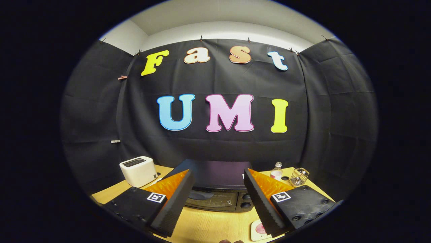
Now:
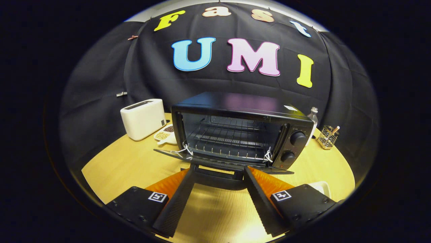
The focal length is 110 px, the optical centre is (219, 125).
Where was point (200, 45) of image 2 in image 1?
[182, 103]
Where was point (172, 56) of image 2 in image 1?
[158, 113]
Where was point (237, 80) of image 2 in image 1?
[216, 139]
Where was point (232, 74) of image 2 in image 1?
[211, 133]
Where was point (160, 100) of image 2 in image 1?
[151, 160]
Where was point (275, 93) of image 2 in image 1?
[250, 146]
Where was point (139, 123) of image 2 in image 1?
[137, 178]
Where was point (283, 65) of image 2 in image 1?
[257, 116]
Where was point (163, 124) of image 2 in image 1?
[155, 177]
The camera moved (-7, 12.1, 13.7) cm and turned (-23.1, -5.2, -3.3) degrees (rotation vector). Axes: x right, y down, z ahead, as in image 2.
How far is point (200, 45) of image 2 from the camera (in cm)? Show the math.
Match in image 1: (182, 103)
Lens distortion: too large to triangulate
Depth ≈ 54.9 cm
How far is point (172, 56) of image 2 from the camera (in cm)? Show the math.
Match in image 1: (158, 113)
Lens distortion: too large to triangulate
Depth ≈ 59.6 cm
